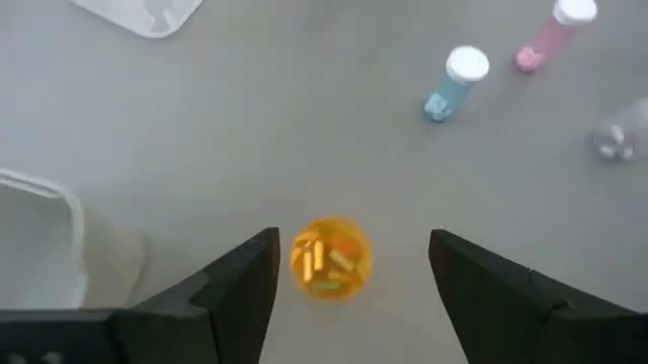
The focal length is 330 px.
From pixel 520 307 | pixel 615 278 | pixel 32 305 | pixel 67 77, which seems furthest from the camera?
pixel 67 77

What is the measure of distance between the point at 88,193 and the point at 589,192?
37.6 centimetres

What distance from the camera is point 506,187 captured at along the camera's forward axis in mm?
249

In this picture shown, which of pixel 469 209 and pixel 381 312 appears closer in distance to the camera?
pixel 381 312

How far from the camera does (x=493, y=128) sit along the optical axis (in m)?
0.265

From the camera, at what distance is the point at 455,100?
0.237 metres

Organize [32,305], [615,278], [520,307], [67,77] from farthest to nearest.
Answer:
[67,77], [615,278], [32,305], [520,307]

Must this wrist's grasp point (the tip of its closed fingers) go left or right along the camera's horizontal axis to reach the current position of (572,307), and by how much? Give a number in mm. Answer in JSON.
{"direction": "right", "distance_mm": 34}

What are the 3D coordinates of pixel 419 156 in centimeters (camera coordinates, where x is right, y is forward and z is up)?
(7.2, 25.5, 2.2)

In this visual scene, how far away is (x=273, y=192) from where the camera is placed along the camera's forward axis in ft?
0.791

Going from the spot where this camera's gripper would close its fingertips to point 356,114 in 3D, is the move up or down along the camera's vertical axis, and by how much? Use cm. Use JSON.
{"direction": "up", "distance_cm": 7.6}

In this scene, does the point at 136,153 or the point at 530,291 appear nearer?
the point at 530,291

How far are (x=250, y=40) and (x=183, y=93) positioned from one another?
7.4cm

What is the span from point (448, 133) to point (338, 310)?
159mm

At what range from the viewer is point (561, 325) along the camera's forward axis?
0.055 metres

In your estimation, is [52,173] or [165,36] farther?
[165,36]

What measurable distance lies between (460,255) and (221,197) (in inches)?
7.45

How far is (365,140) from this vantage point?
25.7 centimetres

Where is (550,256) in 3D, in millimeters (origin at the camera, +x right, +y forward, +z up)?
(161, 234, -51)

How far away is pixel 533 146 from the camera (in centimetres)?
26.1

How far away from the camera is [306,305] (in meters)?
0.218

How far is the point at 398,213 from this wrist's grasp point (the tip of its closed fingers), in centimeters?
13.7

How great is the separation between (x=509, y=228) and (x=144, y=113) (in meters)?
0.293

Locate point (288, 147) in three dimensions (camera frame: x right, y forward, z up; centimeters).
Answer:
(-3.0, 25.3, 2.9)

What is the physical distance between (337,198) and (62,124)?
0.726ft

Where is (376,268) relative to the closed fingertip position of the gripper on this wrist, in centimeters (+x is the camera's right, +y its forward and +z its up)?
(2.4, 11.7, -3.9)

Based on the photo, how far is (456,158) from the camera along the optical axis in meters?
0.255
